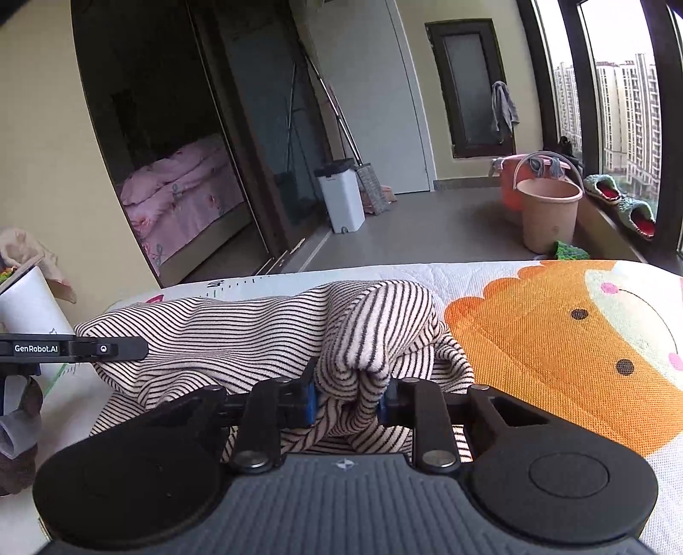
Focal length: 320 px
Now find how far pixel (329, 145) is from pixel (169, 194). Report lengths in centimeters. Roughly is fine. Looks like 115 cm.
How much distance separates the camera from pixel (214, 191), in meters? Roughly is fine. Its depth is about 1.83 m.
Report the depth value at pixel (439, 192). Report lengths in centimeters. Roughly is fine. It's about 201 cm away.
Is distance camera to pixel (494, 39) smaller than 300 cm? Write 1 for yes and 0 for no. 1
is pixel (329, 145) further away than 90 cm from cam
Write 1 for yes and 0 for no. 1
